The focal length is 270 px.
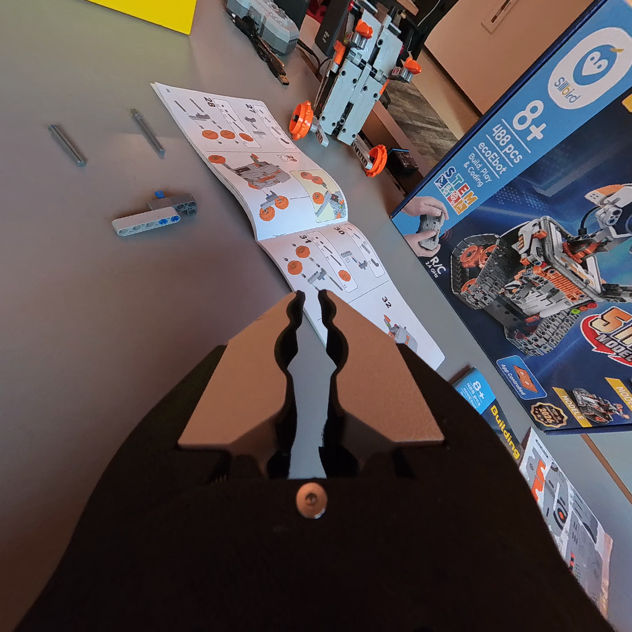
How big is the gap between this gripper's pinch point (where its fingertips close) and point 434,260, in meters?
0.24

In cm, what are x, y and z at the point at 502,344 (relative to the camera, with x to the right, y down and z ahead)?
(21.4, 3.3, 30.4)

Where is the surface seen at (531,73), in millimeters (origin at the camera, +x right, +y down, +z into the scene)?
(180, -202, 221)

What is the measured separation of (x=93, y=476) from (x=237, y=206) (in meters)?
0.20

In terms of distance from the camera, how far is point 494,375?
313 millimetres

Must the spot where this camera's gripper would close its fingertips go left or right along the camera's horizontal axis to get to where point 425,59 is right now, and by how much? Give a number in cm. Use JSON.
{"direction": "right", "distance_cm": 199.7}

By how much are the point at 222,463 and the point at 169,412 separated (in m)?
0.02

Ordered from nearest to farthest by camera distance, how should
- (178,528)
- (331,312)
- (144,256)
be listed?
(178,528) → (331,312) → (144,256)

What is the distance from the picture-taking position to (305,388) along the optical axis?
0.19m

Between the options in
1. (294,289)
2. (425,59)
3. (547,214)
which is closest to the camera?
(294,289)

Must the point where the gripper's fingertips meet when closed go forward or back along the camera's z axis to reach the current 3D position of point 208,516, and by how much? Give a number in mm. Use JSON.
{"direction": "back", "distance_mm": 105}

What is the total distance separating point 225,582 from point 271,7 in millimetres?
585

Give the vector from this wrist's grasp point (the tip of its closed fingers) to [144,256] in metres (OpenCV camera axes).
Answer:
(-0.110, -0.025, 0.019)

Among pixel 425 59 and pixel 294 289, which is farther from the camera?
pixel 425 59

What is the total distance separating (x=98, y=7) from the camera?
25.5 cm

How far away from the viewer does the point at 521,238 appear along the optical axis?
260 millimetres

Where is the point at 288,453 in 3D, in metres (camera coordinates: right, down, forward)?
(-0.017, 0.084, 0.162)

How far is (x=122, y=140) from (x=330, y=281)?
19.5cm

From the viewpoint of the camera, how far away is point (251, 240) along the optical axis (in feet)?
0.73

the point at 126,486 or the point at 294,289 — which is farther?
the point at 294,289

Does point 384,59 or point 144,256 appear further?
point 384,59

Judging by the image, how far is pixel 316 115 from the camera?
0.35 metres

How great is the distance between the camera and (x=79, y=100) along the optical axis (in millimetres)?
199

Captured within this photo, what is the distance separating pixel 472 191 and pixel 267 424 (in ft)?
1.04

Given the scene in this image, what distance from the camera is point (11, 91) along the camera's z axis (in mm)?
177

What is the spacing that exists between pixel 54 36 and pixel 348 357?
34.9cm

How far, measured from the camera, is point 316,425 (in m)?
0.18
